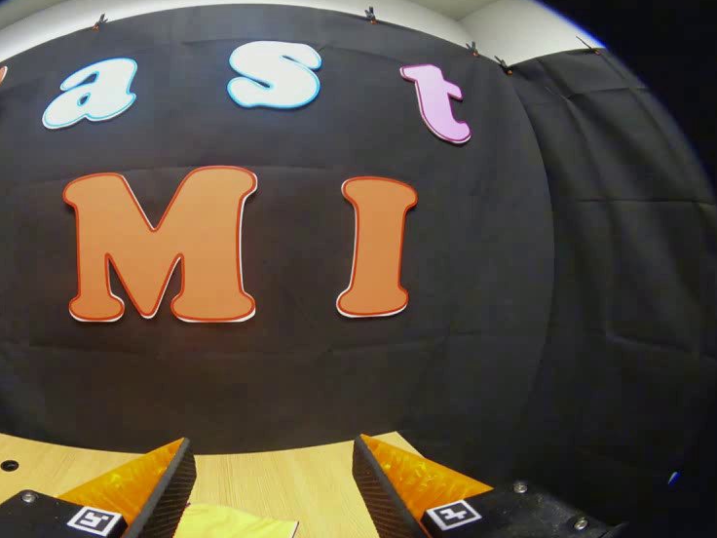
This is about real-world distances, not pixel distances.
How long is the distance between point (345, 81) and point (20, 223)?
76.9 centimetres

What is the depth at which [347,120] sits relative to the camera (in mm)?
592

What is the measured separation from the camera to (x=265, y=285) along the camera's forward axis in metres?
0.55

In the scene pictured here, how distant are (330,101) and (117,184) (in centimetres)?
46.1

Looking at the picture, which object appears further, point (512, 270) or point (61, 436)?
point (512, 270)

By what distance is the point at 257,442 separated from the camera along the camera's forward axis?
1.911ft

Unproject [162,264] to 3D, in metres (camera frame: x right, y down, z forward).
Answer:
(-0.334, -0.017, 0.463)

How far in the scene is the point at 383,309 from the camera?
65.2 cm

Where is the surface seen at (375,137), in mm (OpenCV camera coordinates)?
(55, -315, 619)

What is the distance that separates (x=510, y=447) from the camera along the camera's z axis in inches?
30.98

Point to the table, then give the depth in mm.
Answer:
[273, 478], 500 mm

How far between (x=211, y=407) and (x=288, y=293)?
0.32m

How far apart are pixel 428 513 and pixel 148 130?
2.199 feet

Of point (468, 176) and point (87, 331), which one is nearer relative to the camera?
point (87, 331)

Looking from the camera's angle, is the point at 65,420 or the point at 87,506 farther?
the point at 65,420

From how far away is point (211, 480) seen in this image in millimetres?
454

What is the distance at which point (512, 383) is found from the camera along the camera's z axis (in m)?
0.81

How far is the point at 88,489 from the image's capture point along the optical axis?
48 mm
